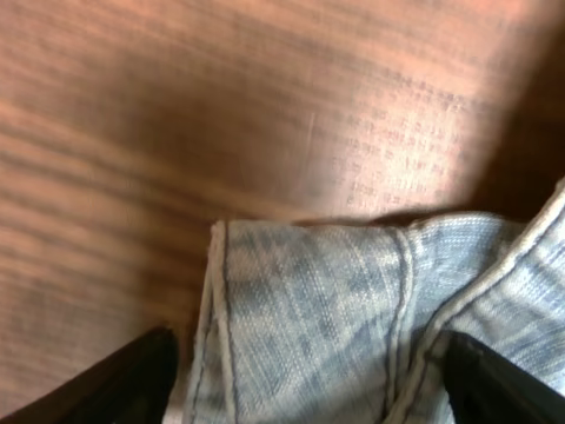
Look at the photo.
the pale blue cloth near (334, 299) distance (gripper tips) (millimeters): 15
